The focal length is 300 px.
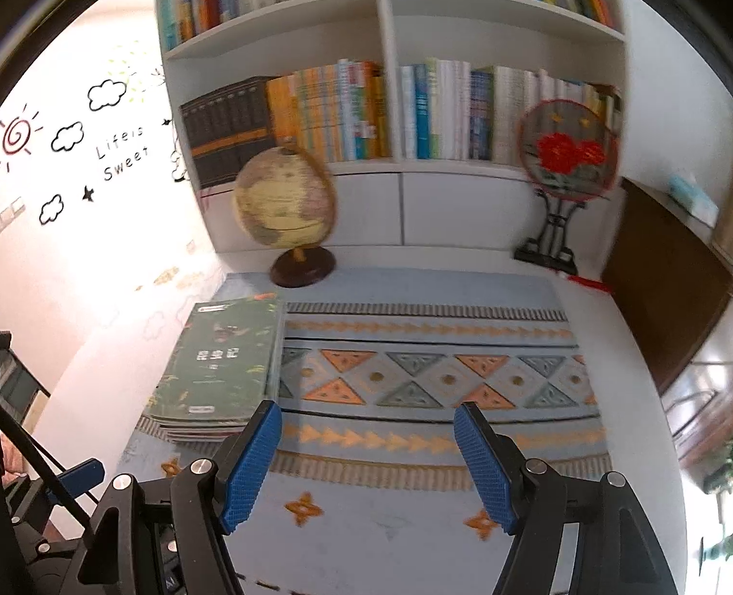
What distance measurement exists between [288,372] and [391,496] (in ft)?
0.75

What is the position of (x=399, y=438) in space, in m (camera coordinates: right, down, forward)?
(0.039, 0.165, 0.322)

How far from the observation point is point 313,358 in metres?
0.43

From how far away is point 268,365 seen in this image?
1.148ft

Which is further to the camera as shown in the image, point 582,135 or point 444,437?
point 582,135

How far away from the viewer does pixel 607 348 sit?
1.242 feet

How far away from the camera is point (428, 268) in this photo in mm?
582

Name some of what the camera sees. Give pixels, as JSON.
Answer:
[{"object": "brown cabinet", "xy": [671, 286]}]

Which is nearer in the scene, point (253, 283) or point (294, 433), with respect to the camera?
point (294, 433)

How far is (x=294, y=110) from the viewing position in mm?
532

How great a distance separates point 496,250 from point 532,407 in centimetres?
39.5

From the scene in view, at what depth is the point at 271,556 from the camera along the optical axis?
8.36 inches

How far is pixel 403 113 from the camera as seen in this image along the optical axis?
516mm

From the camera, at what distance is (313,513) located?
0.838 ft

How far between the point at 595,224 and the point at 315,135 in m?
0.66

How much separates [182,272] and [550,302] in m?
0.86

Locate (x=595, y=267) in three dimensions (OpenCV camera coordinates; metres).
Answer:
(0.554, -0.087, 0.567)

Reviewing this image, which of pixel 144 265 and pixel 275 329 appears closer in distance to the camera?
pixel 275 329
